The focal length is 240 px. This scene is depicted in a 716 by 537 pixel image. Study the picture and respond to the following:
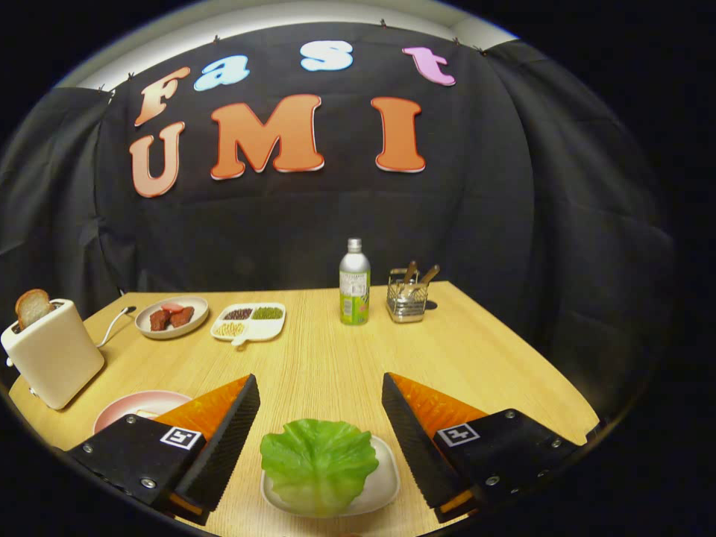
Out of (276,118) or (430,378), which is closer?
(430,378)

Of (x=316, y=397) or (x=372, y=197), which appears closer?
(x=316, y=397)

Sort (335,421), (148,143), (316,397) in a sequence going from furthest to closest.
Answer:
(148,143)
(316,397)
(335,421)

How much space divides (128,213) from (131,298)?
0.436 m

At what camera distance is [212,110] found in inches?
22.26

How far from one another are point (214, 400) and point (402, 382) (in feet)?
0.333

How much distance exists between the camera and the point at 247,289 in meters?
0.770

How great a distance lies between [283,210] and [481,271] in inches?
28.09

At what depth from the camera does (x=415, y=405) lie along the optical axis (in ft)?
0.320

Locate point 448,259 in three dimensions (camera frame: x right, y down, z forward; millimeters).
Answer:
(315, -39, 811)

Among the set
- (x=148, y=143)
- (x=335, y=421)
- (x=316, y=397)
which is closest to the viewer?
(x=335, y=421)

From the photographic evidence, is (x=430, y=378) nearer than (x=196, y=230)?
Yes

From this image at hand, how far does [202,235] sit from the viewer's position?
0.708 meters

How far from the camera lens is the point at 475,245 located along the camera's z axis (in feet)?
2.591

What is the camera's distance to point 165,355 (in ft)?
1.091

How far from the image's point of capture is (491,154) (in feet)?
2.310

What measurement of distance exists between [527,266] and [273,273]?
37.66 inches

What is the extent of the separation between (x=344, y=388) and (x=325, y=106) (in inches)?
33.48

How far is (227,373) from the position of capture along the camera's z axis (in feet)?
1.047

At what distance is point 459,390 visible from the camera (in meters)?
0.292

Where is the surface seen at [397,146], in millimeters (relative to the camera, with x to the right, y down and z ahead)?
(140, -441, 684)

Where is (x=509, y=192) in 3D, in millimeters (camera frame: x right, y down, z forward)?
(568, -322, 739)

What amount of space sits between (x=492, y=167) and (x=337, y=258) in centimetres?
67.9
